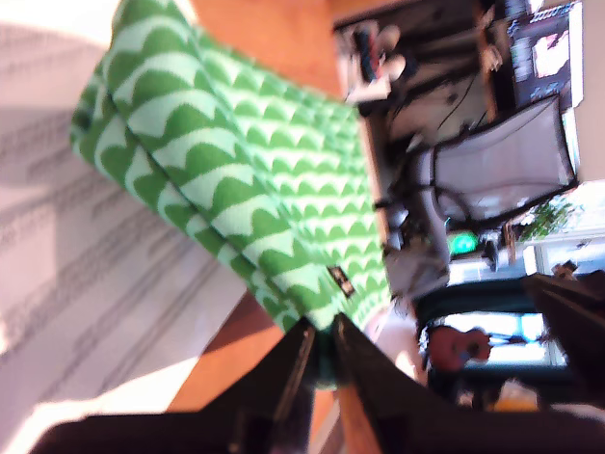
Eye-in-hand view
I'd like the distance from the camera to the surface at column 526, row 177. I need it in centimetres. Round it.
172 centimetres.
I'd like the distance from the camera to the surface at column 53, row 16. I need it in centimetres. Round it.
18 centimetres.
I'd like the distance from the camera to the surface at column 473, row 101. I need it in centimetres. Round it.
250 centimetres.
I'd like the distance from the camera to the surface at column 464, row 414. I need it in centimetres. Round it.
6 centimetres.
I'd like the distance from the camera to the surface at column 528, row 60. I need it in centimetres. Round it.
230 centimetres.
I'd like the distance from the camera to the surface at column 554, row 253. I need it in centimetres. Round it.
306 centimetres.
